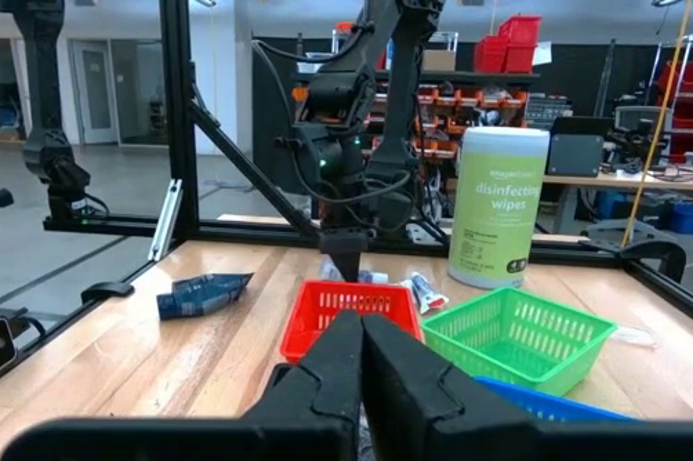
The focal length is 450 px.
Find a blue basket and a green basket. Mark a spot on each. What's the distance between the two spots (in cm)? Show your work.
Blue basket: at (551, 407), depth ≈ 30.0 cm
Green basket: at (518, 338), depth ≈ 48.1 cm
Offset in the image plane ≈ 6.2 cm
Depth offset = 48.1 - 30.0 = 18.1 cm
Distance = √(offset in the image plane² + depth offset²) = √(6.2² + 18.1²) = 19.1 cm
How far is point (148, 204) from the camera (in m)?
2.944
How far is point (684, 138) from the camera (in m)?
3.498
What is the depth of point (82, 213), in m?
0.898
